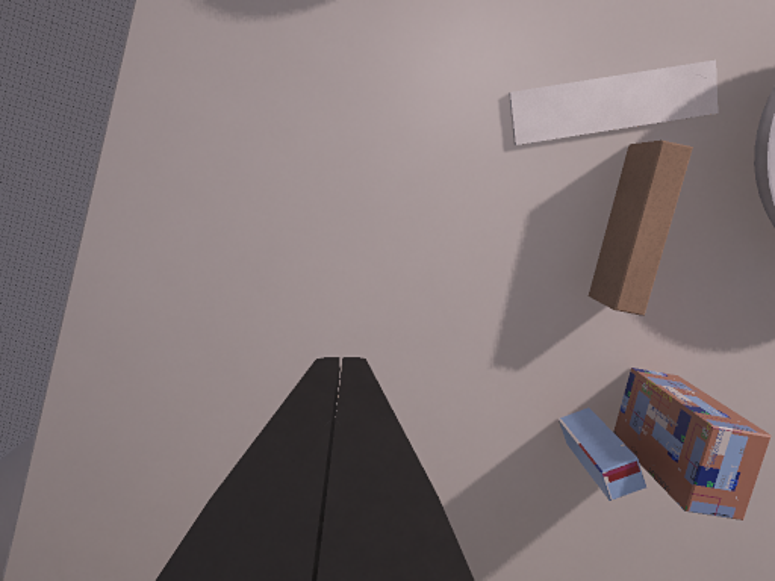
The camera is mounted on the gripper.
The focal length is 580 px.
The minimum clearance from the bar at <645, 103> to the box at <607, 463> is 14.7 centimeters.
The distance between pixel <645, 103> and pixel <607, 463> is 17.7 centimeters.
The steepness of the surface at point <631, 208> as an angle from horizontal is 90°.
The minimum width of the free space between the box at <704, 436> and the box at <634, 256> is 3.9 centimeters.
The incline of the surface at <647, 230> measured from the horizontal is 1°.
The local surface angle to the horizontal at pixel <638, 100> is 0°.
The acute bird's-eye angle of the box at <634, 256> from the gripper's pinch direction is 78°.
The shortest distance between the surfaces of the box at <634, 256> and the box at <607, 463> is 6.1 centimeters.
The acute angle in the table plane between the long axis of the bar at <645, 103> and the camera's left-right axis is 9°.
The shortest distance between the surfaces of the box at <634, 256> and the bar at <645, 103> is 0.8 centimeters.
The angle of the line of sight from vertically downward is 11°.
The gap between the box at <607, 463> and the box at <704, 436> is 0.9 centimeters.
